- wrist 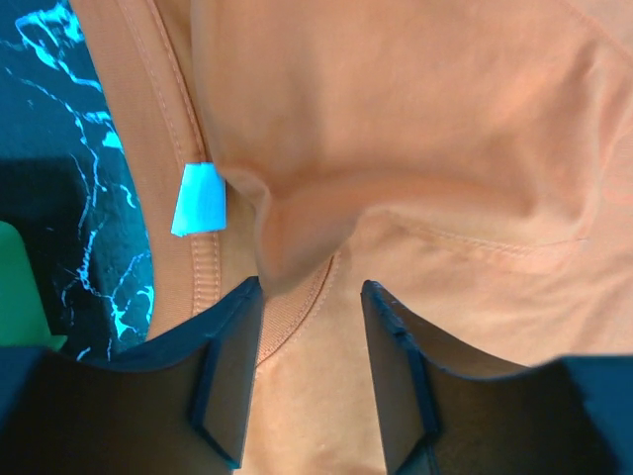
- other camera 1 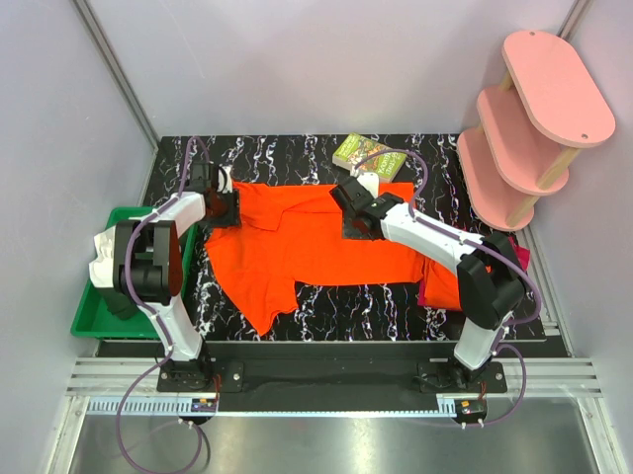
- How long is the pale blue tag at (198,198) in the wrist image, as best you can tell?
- 0.026 metres
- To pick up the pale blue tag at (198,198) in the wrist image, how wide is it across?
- 0.018 metres
